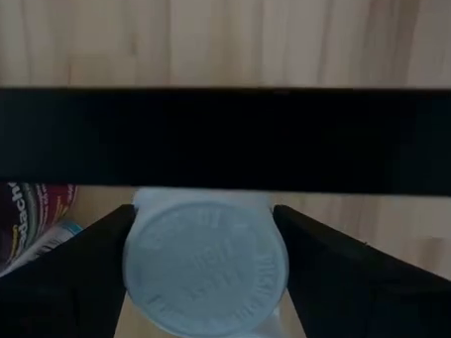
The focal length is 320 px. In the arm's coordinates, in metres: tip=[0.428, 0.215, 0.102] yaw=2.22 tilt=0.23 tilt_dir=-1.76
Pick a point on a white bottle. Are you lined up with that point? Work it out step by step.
White bottle: at (202, 268)
Where the gripper would land: (209, 222)
Error right in the picture ≈ 0.000 m
Error up in the picture ≈ -0.003 m
Picture right, in the arm's axes = (cos(yaw), sin(yaw)) = (cos(2.22), sin(2.22)) = (-0.605, 0.797)
Picture up, in the arm's axes = (-sin(yaw), cos(yaw)) = (-0.797, -0.605)
Move = error right × picture right + error up × picture up = 0.000 × (-0.605, 0.797) + (-0.003) × (-0.797, -0.605) = (0.002, 0.002) m
Goal = tip + move = (0.428, 0.215) + (0.002, 0.002) = (0.430, 0.217) m
Distance to move = √(0.002² + 0.002²) = 0.003 m
Lined up (within 0.02 m)? 0.003 < 0.02, so yes
